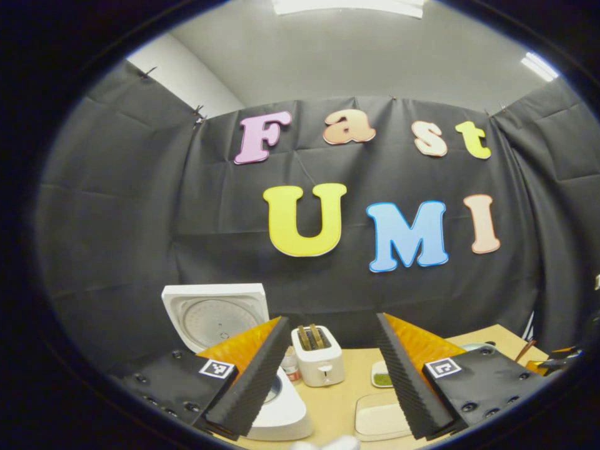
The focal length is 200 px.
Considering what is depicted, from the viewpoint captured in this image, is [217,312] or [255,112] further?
[255,112]

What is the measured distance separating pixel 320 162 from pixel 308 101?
508 mm

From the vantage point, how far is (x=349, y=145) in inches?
33.57

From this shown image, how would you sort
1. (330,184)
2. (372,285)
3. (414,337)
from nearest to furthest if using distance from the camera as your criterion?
(414,337), (372,285), (330,184)

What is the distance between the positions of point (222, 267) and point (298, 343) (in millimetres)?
522

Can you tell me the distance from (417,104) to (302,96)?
1.892m

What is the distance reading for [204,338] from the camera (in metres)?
0.415

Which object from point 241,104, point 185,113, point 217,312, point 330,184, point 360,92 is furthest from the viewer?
point 241,104

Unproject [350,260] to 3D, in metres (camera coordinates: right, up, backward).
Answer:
(0.204, -0.167, -0.781)

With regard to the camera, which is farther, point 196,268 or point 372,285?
point 196,268

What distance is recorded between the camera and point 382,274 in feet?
2.453

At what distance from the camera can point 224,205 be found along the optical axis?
3.001 feet

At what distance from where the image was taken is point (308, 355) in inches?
17.75

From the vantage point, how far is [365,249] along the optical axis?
77.3 centimetres

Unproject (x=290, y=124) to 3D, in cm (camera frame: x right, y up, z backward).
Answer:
(-7.3, 60.6, -94.8)

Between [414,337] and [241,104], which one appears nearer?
[414,337]

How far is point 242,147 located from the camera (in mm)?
970

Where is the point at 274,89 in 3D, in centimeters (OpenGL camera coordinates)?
(-43.1, 201.1, -206.0)

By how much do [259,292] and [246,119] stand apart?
1071 millimetres

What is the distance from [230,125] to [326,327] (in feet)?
4.299

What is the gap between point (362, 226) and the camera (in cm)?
78.3

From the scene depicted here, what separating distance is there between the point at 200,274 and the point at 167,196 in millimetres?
484

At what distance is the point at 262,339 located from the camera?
0.114 meters
